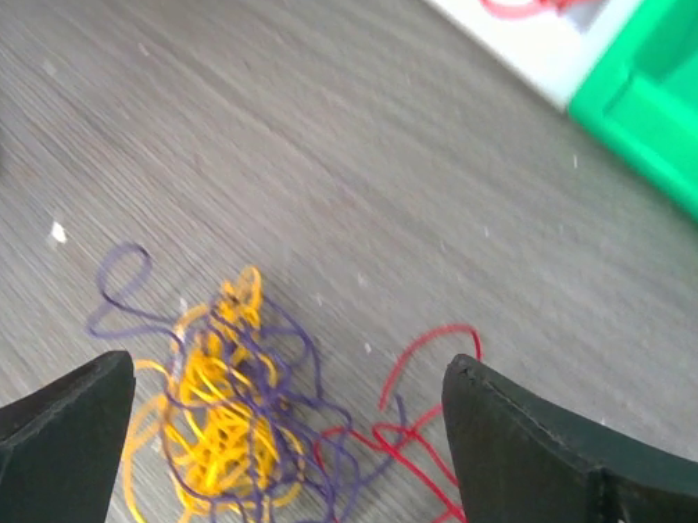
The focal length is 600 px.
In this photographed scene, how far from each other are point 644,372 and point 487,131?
0.134m

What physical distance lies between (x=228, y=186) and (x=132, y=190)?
0.060m

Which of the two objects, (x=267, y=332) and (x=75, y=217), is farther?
(x=75, y=217)

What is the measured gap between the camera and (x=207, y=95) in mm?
352

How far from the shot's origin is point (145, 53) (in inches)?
14.68

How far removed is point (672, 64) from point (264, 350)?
0.751ft

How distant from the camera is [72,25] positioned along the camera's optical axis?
0.395 m

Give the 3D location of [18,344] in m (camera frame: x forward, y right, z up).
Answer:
(0.325, -0.189, -0.047)

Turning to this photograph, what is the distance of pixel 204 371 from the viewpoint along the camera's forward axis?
0.254m

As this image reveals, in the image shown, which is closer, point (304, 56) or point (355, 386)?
point (355, 386)

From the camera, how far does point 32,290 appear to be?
33.4 cm

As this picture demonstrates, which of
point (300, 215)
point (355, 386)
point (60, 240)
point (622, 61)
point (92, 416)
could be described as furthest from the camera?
point (60, 240)

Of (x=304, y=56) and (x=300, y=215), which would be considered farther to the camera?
(x=304, y=56)

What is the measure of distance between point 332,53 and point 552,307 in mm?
183

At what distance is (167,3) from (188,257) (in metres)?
0.176

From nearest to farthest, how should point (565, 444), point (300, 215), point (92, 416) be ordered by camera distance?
point (565, 444) → point (92, 416) → point (300, 215)

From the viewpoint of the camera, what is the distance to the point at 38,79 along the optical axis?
1.265ft

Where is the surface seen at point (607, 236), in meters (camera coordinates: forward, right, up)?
(0.281, 0.115, 0.011)

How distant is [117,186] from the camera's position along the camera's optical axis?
0.345 m

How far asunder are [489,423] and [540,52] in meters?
0.209

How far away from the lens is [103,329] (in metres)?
0.317

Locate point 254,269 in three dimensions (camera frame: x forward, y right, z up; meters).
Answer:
(0.309, -0.049, -0.005)

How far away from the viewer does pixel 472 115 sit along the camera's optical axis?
1.030 feet
